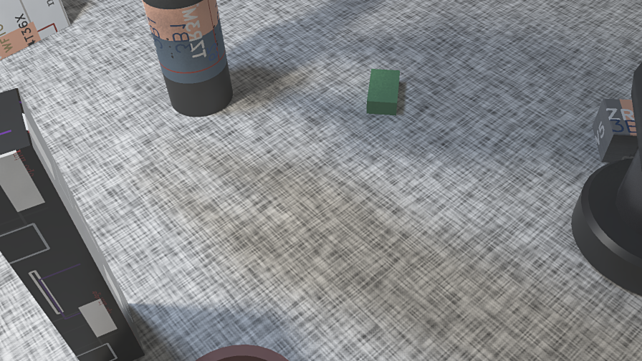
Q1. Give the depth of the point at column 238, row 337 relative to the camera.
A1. 42.5 centimetres, roughly.

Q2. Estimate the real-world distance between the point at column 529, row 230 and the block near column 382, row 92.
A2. I'd say 18.3 centimetres.

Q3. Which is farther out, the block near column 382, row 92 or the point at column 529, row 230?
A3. The block near column 382, row 92, I'd say.

